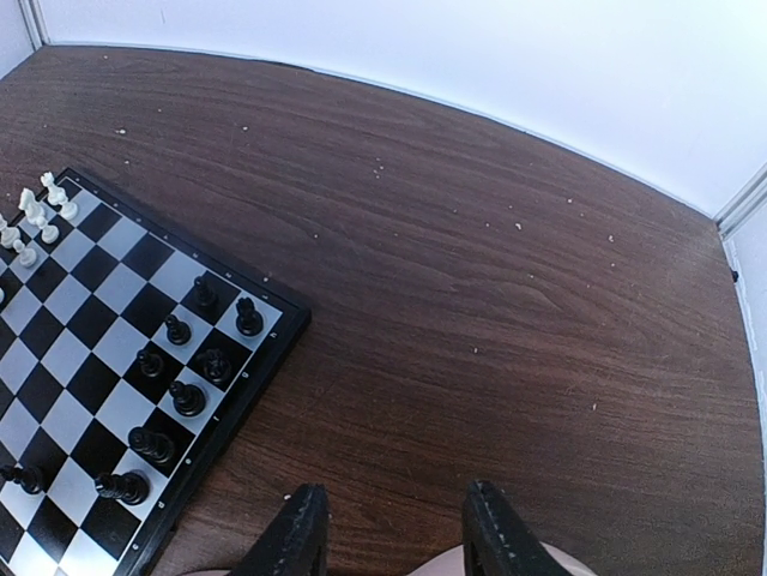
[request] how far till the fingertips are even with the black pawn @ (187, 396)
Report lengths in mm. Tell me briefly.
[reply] 102 mm from the fingertips.
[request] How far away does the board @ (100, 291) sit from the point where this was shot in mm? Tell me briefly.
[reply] 238 mm.
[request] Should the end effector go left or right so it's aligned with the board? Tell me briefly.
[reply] The answer is left.
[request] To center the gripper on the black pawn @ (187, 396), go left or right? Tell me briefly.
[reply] That's left.
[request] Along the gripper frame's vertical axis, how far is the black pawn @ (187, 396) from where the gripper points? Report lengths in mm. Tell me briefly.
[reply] It's 54 mm down in the gripper's frame.
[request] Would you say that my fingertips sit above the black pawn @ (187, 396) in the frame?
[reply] No.
